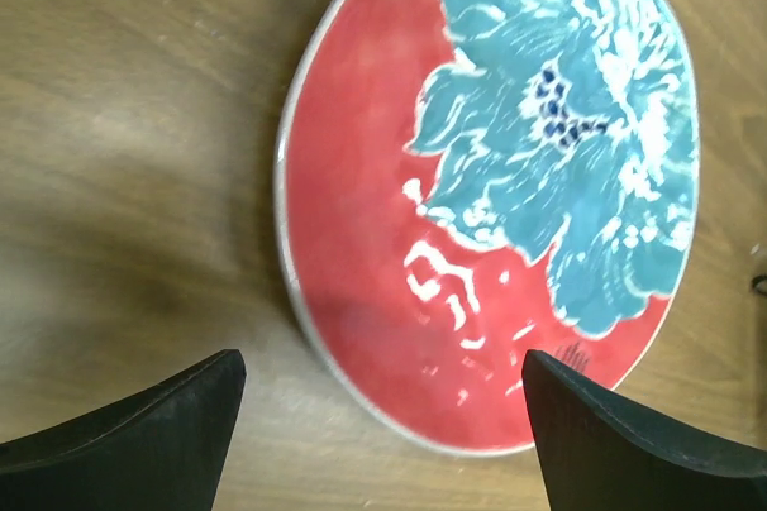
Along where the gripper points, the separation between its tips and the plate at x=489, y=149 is 0.095 m.
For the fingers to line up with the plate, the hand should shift 0.041 m right.
